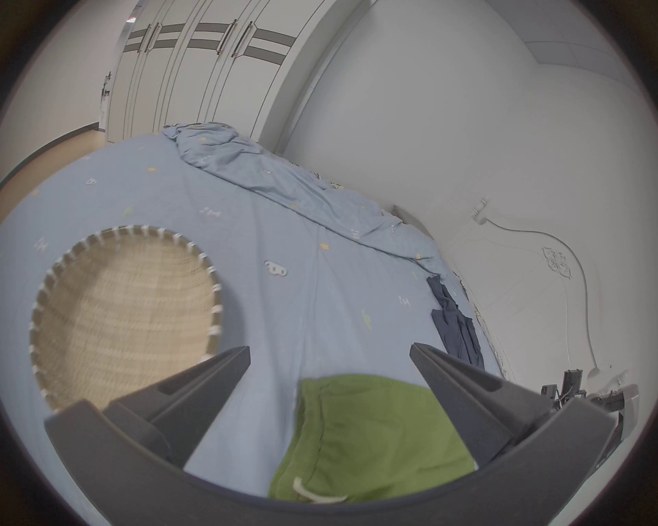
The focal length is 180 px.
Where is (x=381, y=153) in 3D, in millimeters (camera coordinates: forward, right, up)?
(1329, 444, 914)

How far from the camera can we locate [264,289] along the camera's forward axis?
32.1 cm

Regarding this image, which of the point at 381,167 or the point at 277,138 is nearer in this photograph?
the point at 277,138

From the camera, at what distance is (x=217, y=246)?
1.077ft

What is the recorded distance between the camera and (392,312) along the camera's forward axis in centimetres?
46.6

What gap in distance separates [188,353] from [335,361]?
22.9cm

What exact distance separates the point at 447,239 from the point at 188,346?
1.588 meters

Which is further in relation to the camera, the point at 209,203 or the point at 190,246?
the point at 209,203

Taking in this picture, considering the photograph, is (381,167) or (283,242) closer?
(283,242)

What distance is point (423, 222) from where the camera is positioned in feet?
5.524

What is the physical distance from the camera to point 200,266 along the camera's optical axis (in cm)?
21.6

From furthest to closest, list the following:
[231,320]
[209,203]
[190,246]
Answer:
1. [209,203]
2. [231,320]
3. [190,246]

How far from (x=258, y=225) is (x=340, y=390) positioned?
1.345 feet

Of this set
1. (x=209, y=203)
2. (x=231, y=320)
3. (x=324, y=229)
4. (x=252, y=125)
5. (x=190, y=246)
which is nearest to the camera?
(x=190, y=246)

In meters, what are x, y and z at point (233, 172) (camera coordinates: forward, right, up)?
(0.520, -0.327, 0.306)

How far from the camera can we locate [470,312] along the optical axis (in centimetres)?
77.8

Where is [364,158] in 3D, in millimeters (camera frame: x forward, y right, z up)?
(1364, 297, 879)

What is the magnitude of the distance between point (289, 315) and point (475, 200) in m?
1.591

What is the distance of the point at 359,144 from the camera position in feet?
4.245

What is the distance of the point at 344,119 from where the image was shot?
116.7 cm

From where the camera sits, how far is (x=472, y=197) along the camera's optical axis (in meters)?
1.164

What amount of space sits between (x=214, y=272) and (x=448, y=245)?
1490 mm

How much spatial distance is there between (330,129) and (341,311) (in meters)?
1.446
